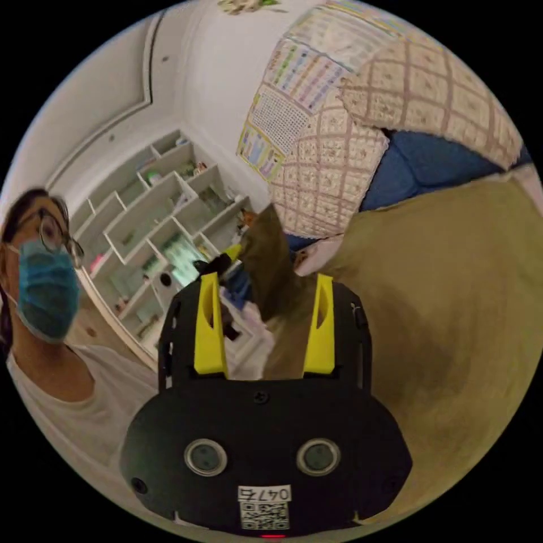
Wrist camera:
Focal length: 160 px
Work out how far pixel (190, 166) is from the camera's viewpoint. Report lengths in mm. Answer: 2035mm.
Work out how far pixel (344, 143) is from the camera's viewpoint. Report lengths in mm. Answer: 551mm.
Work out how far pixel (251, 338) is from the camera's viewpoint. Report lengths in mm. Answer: 1781mm.
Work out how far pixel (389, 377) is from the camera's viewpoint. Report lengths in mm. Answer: 181mm.
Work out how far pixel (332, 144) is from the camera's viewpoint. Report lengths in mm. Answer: 600mm.
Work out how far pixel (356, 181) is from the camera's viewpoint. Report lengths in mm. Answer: 599mm.
